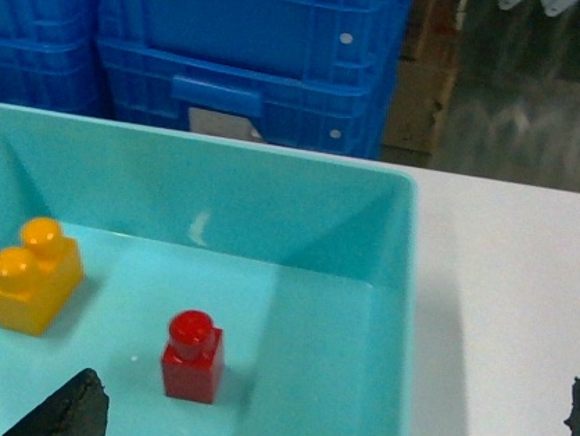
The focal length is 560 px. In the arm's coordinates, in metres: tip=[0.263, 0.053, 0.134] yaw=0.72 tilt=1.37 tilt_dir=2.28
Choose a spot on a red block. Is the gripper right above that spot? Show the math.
Red block: at (193, 358)
Spot straight below the gripper: below the image
Error right in the image ≈ -0.049 m
Error up in the image ≈ 0.138 m
Image right, in the arm's axes = (cos(yaw), sin(yaw)) = (cos(0.72), sin(0.72)) = (0.752, 0.659)
Image up, in the arm's axes = (-sin(yaw), cos(yaw)) = (-0.659, 0.752)
Move = error right × image right + error up × image up = -0.049 × (0.752, 0.659) + 0.138 × (-0.659, 0.752) = (-0.128, 0.071) m
Goal = tip + move = (0.263, 0.053) + (-0.128, 0.071) = (0.135, 0.124) m
Length of the move = √((-0.128)² + 0.071²) = 0.146 m
Lined up (within 0.02 m)? 0.146 ≥ 0.02, so no
